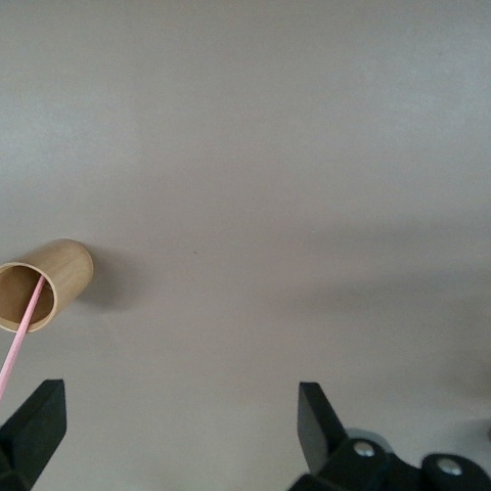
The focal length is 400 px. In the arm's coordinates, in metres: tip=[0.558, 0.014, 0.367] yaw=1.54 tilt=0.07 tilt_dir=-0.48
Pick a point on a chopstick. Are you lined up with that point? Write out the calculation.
Chopstick: pixel (16, 348)
Going straight down, the gripper lands at: (209, 243)
Offset right in the image ≈ -0.194 m
Offset up in the image ≈ -0.082 m
Image right, in the arm's axes = (cos(yaw), sin(yaw)) = (cos(1.54), sin(1.54)) = (0.031, 1.000)
Image up, in the arm's axes = (-sin(yaw), cos(yaw)) = (-1.000, 0.031)
Move = offset right × image right + offset up × image up = -0.194 × (0.031, 1.000) + (-0.082) × (-1.000, 0.031) = (0.076, -0.197) m
Target = tip + move = (0.558, 0.014) + (0.076, -0.197) = (0.634, -0.183) m
Length of the move = √(0.076² + (-0.197)²) = 0.211 m
Lined up (within 0.02 m)? 0.211 ≥ 0.02, so no
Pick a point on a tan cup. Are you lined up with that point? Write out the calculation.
Tan cup: pixel (64, 268)
Going straight down, the gripper lands at: (209, 243)
Offset right in the image ≈ -0.165 m
Offset up in the image ≈ -0.015 m
Image right, in the arm's axes = (cos(yaw), sin(yaw)) = (cos(1.54), sin(1.54)) = (0.031, 1.000)
Image up, in the arm's axes = (-sin(yaw), cos(yaw)) = (-1.000, 0.031)
Move = offset right × image right + offset up × image up = -0.165 × (0.031, 1.000) + (-0.015) × (-1.000, 0.031) = (0.010, -0.165) m
Target = tip + move = (0.558, 0.014) + (0.010, -0.165) = (0.568, -0.151) m
Length of the move = √(0.010² + (-0.165)²) = 0.165 m
Lined up (within 0.02 m)? 0.165 ≥ 0.02, so no
